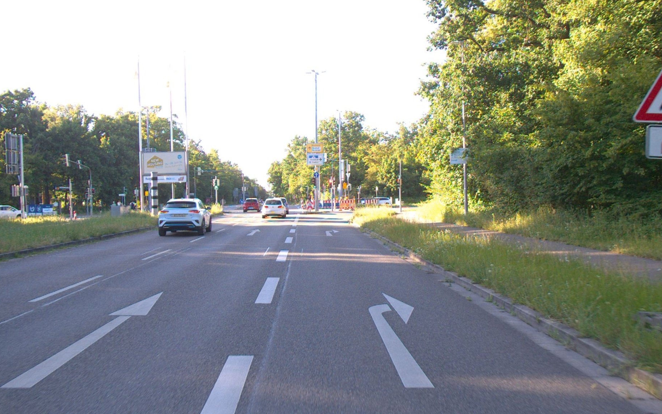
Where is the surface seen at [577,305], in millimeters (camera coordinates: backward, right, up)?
(-6749, 2866, -1086)

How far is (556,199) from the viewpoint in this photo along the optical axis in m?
20.6

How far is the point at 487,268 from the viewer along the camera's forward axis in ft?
34.5

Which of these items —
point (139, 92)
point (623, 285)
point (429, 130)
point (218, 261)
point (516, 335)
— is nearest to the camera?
point (516, 335)

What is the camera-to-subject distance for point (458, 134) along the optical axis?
29.2 m

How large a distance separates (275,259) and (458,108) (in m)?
17.5

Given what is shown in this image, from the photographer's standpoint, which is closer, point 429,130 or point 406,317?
point 406,317

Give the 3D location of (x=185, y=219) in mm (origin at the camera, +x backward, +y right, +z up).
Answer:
(-23069, -5741, -463)

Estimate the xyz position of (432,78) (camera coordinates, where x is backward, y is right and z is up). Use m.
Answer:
(-35.22, 6.16, 7.40)

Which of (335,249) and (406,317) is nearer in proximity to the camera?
(406,317)

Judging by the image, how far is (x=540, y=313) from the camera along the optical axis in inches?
298

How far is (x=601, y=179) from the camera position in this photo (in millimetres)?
17737

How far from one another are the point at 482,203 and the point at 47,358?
94.8ft

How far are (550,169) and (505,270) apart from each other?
10830mm

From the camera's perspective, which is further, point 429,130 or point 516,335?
point 429,130

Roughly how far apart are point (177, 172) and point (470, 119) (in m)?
21.4

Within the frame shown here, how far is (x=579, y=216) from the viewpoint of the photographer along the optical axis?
1970 centimetres

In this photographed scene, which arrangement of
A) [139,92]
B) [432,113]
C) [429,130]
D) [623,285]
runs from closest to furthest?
[623,285], [429,130], [432,113], [139,92]

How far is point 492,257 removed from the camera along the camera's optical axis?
11.4 metres

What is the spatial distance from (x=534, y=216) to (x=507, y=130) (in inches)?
171

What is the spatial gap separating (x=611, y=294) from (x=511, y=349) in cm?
146

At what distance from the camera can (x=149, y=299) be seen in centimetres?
919

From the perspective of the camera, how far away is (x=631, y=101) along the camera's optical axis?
59.8ft
